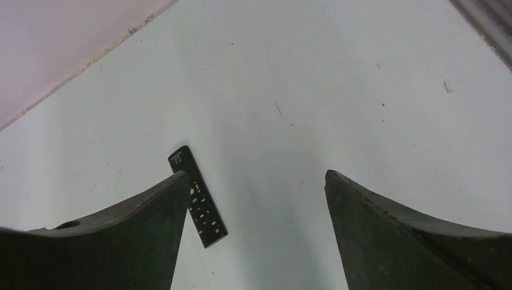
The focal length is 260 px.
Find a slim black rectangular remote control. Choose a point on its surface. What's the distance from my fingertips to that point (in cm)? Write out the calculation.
Where the fingertips would meet: at (257, 176), depth ~ 14.9 cm
Slim black rectangular remote control: at (210, 226), depth ~ 36.2 cm
Forward = object depth - fingertip depth = 36.2 - 14.9 = 21.3 cm
Right of the fingertips ~ -6.6 cm
Down from the fingertips ~ 9.6 cm
Straight-line distance = sqrt(forward**2 + right**2 + down**2) = sqrt(21.3**2 + (-6.6)**2 + 9.6**2) = 24.3 cm
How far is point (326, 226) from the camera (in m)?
0.31
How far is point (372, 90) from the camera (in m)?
0.32
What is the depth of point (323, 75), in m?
0.35
